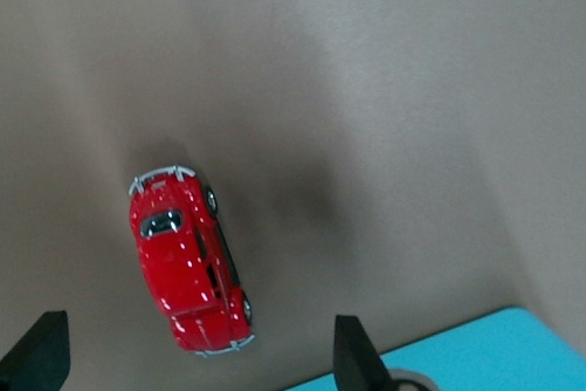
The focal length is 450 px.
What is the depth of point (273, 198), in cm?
25.7
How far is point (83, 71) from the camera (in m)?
0.25
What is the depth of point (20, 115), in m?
0.26
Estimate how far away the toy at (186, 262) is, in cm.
24.8
